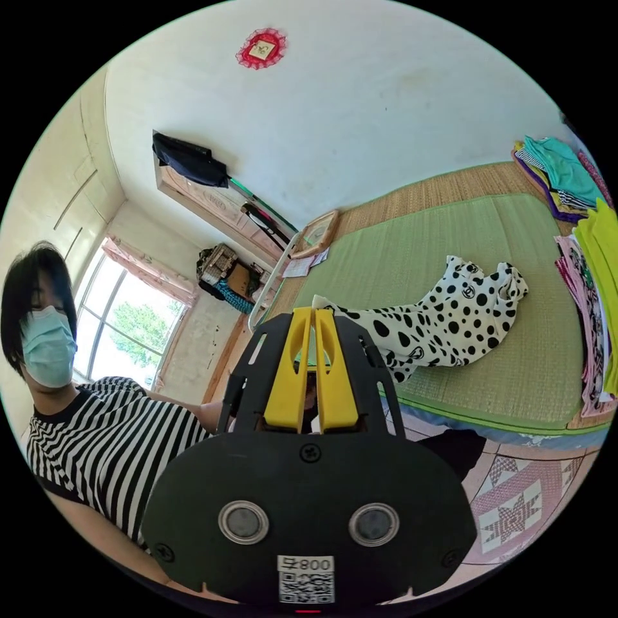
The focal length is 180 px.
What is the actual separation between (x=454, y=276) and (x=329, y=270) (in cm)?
73.1

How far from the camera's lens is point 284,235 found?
171.4cm

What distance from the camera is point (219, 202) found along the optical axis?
69.45 inches

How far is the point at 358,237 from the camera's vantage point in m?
1.01

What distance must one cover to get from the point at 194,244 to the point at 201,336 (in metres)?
1.87

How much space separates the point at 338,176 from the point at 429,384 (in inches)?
50.76

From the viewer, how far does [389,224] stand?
0.85 metres

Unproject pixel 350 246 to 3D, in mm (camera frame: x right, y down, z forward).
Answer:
(235, -396, 1026)

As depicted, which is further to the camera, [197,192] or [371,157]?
[197,192]

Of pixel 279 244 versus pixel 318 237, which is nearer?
pixel 318 237

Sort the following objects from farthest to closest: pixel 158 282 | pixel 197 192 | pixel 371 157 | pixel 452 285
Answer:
pixel 158 282 → pixel 197 192 → pixel 371 157 → pixel 452 285

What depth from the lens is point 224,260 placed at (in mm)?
2634

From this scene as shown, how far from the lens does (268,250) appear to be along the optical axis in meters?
2.53

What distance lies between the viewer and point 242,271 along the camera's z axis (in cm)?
302.0

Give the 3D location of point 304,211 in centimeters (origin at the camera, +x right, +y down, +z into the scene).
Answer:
(-5.7, -90.4, 146.4)

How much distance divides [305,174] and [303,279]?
79.0 centimetres

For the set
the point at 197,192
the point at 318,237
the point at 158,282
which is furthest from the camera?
the point at 158,282

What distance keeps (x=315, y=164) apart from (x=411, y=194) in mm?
668

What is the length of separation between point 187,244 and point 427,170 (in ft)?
12.82

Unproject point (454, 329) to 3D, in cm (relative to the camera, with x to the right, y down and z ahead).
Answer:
(39.4, 4.6, 40.6)

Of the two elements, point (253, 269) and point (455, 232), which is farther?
point (253, 269)

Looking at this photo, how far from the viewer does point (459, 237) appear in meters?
0.52

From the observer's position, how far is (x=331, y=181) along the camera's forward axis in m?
1.08
